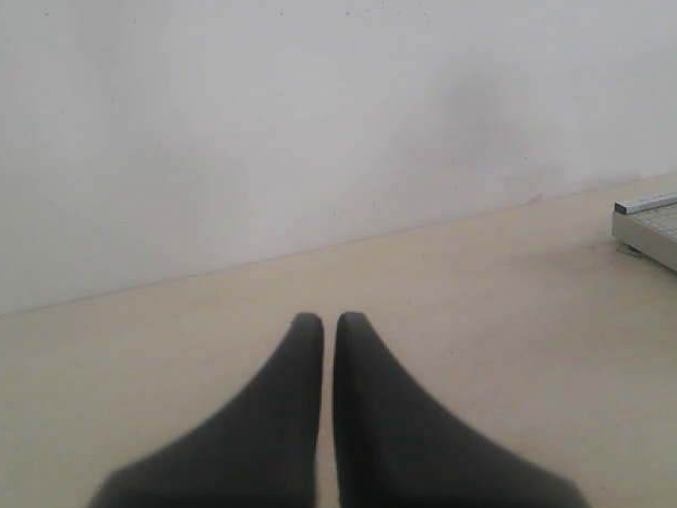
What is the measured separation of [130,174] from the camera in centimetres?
62.1

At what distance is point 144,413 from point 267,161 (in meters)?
0.318

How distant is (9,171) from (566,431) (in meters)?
0.618

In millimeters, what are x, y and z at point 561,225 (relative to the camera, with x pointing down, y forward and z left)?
(-36, 659, -276)

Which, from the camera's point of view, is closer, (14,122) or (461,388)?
(461,388)

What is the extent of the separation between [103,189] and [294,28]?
294mm

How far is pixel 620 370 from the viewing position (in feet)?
1.391

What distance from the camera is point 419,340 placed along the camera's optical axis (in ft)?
1.636

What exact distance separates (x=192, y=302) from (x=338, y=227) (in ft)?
0.688

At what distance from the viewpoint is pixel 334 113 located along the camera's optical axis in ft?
2.072

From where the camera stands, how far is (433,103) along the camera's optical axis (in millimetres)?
647

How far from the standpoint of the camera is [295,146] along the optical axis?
0.641 metres

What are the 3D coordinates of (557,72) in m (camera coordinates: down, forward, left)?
(-0.227, 0.658, -0.274)

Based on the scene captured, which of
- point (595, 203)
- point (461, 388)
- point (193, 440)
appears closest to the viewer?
point (193, 440)

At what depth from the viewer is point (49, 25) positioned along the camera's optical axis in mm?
539

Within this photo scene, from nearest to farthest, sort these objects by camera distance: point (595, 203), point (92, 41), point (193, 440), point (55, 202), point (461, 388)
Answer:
1. point (193, 440)
2. point (461, 388)
3. point (92, 41)
4. point (55, 202)
5. point (595, 203)

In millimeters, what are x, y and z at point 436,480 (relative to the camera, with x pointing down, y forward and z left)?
(26, 62, -11)

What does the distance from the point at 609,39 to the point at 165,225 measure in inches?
23.56

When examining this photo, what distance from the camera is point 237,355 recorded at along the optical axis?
52.7cm

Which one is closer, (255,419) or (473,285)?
(255,419)

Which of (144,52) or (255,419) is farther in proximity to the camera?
(144,52)

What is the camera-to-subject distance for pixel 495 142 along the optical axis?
0.684m

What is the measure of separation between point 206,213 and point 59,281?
20.6cm
